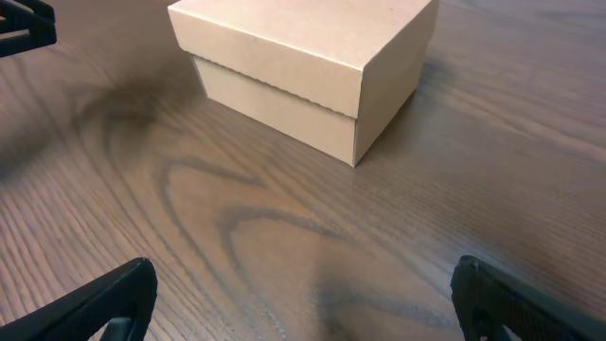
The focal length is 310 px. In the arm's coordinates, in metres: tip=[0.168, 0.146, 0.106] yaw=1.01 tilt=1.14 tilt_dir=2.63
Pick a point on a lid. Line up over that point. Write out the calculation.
Lid: at (301, 44)
Spot straight below the gripper: below the picture
Error right in the picture ~ -0.002 m
Error up in the picture ~ 0.168 m
Picture right, in the arm's axes = (cos(yaw), sin(yaw)) = (cos(1.01), sin(1.01)) = (0.532, 0.847)
Picture up, in the arm's axes = (-sin(yaw), cos(yaw)) = (-0.847, 0.532)
Move = error right * picture right + error up * picture up = -0.002 * (0.532, 0.847) + 0.168 * (-0.847, 0.532) = (-0.143, 0.088) m
Goal = tip + move = (0.168, 0.146) + (-0.143, 0.088) = (0.025, 0.234) m
Distance to move = sqrt((-0.143)**2 + 0.088**2) = 0.168 m
Lined up already (within 0.02 m)? 0.168 >= 0.02, so no
